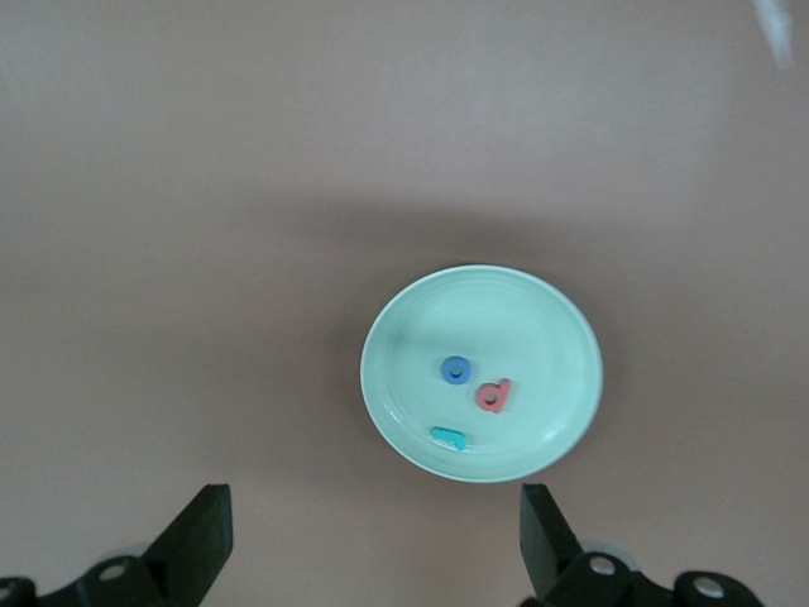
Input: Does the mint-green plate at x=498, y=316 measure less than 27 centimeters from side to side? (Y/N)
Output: Y
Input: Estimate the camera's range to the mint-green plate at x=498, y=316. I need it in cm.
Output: It's 41.0 centimeters away.
